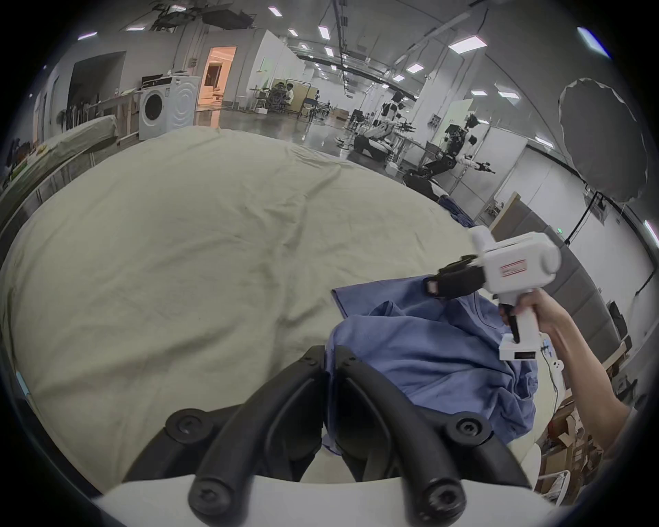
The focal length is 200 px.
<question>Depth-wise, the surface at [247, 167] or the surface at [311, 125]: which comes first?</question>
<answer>surface at [247, 167]</answer>
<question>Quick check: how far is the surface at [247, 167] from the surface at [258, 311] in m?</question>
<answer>0.42</answer>
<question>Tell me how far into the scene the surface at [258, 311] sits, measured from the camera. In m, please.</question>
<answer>0.20</answer>
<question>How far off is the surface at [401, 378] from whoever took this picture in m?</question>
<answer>0.17</answer>
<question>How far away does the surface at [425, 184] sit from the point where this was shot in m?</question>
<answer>2.23</answer>
